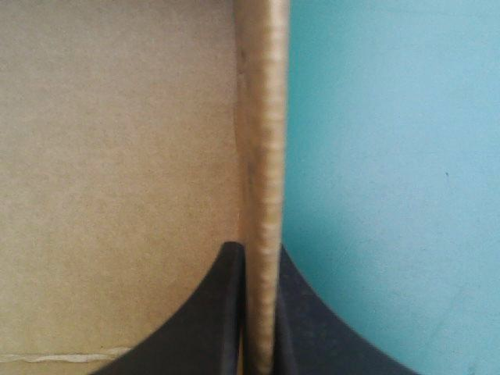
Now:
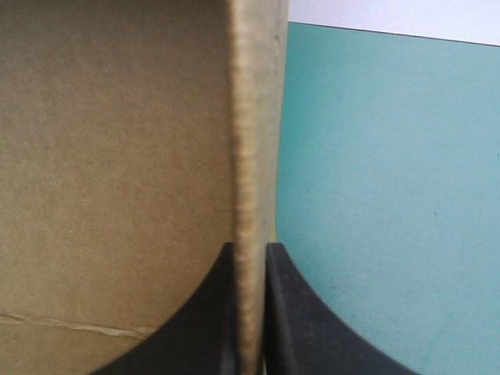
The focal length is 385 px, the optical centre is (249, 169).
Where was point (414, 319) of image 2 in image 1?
[420, 290]
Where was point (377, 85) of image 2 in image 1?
[385, 32]
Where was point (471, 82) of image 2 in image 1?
[495, 20]
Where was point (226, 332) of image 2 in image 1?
on the gripper
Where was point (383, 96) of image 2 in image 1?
[392, 44]
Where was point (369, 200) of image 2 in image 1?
[374, 163]
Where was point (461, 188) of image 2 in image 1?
[479, 145]
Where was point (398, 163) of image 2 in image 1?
[406, 120]
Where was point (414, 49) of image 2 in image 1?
out of view
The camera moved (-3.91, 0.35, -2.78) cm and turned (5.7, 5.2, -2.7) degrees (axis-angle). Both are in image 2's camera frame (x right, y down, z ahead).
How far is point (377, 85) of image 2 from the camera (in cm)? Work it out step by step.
In image 1: (385, 32)
Lens distortion: small
With the camera's turn undone = (385, 32) rotated by (-5.7, -5.2, 2.7) degrees = (349, 82)
Disparity in x = 349 - 377 = -28 px
Pixels from centre = 349 - 249 = 100 px
Depth = (focal length × move right - pixels from centre × move ahead) / disparity = (385 × (-3.91) - 100 × (-2.78)) / (-28) = (-1505.35 - (-278)) / (-28) = -1227.35 / (-28) = 43.8 cm
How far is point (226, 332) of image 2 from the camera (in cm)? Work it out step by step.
In image 1: it moves with the camera, so can't triangulate
Depth by eye ≈ 7.2 cm
